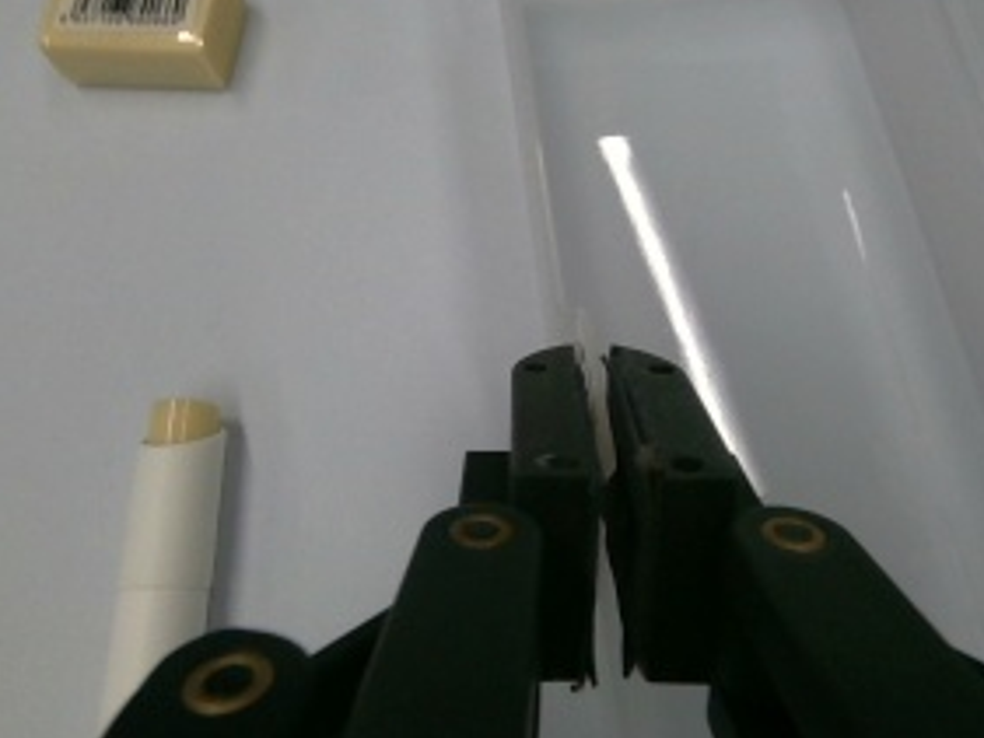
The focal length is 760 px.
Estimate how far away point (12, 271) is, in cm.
13.9
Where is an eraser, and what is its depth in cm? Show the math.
Location: (141, 22)
Endpoints: (44, 19), (243, 26)
Size in pixels = sqrt((243 - 44)^2 + (26 - 19)^2) = 199 px
Actual size ≈ 3.6 cm
Distance from the camera = focal length * actual size / size in pixels = 760 * 3.6 / 199 = 13.7 cm
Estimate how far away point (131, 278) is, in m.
0.137
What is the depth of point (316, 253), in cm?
13.7
